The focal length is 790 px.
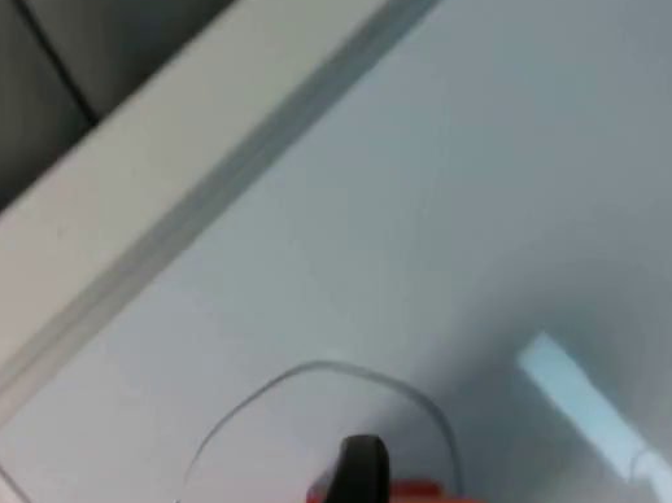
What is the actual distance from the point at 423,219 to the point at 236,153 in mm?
90

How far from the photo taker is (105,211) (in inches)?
14.23

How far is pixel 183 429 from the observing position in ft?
1.110

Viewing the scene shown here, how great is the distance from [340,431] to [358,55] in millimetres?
172

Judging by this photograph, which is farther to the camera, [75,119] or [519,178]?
[75,119]

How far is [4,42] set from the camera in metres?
0.380

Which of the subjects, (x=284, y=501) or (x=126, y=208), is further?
(x=126, y=208)

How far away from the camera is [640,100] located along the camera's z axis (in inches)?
14.58

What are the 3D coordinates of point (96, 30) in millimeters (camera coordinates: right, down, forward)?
(-125, -115, 423)

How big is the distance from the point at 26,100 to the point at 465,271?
25.0cm

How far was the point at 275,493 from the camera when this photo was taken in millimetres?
333

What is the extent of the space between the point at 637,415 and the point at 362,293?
0.427 ft

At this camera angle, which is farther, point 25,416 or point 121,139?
point 121,139

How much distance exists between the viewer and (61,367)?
34.4 centimetres

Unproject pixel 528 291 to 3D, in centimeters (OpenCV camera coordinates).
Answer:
(8.6, 1.8, 35.3)

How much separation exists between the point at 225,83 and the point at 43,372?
15.2 cm

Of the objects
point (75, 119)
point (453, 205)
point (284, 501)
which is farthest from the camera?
point (75, 119)

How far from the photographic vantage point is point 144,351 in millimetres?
345

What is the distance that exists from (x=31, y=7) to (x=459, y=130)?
20.5cm

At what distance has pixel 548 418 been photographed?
1.122 feet

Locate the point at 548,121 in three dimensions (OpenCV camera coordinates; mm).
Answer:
(98, -60, 368)

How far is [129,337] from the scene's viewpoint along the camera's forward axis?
0.346m

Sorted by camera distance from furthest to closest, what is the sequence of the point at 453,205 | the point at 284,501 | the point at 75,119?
the point at 75,119, the point at 453,205, the point at 284,501
